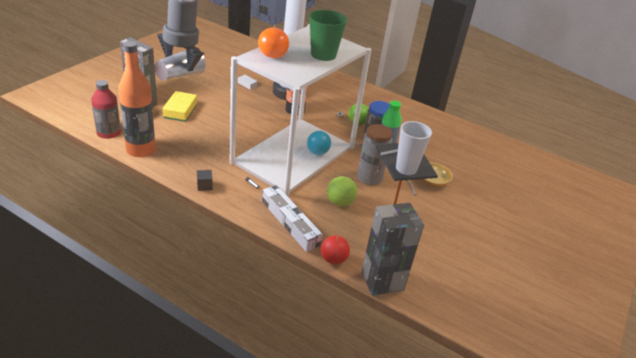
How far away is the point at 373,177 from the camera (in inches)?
57.84

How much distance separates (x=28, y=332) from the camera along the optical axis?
1.437 metres

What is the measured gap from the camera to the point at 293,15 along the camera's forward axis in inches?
64.37

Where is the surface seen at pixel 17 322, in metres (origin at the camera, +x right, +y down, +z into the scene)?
(-0.768, 0.367, 1.450)

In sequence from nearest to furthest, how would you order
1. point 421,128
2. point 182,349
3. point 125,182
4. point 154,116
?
point 182,349
point 421,128
point 154,116
point 125,182

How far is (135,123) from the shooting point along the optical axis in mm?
1413

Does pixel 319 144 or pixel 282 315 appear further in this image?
pixel 282 315

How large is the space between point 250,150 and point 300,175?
16.6 centimetres

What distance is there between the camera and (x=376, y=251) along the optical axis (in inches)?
45.10

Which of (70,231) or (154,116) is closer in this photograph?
(154,116)

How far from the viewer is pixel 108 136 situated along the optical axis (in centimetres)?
152.2

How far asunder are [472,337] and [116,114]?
1040mm

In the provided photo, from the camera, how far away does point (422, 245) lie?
133.3 cm

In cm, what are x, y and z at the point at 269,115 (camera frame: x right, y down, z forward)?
(-14.6, -19.1, 170.5)

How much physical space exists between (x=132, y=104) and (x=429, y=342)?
1.420 metres

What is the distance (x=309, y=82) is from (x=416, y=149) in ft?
0.938

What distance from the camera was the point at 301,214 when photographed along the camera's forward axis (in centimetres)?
131.3
